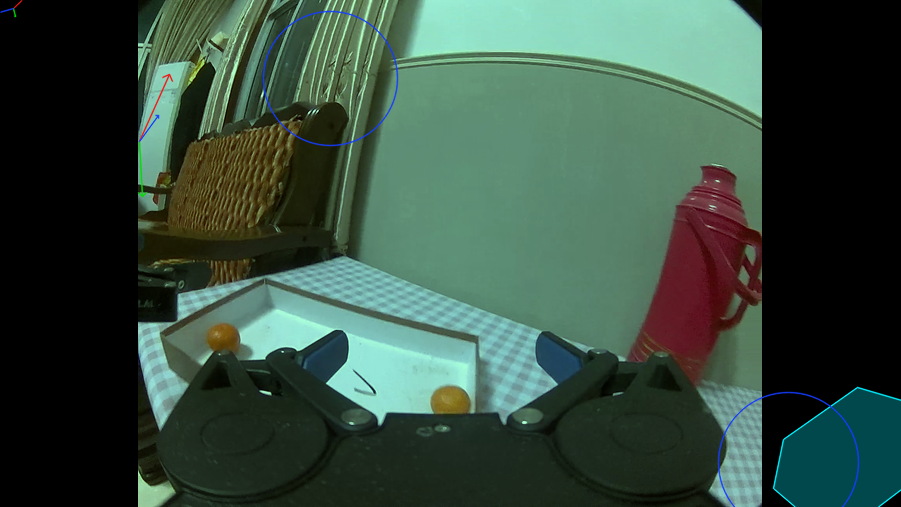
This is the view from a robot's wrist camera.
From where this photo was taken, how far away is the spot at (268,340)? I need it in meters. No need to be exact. 0.31 metres.
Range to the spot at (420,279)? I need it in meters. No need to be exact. 0.69 metres.
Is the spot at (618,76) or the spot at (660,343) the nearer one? The spot at (660,343).
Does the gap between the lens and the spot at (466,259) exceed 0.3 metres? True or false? True.
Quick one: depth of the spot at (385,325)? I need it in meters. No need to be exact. 0.37 metres.
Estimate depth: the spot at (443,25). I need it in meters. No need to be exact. 0.59 metres.
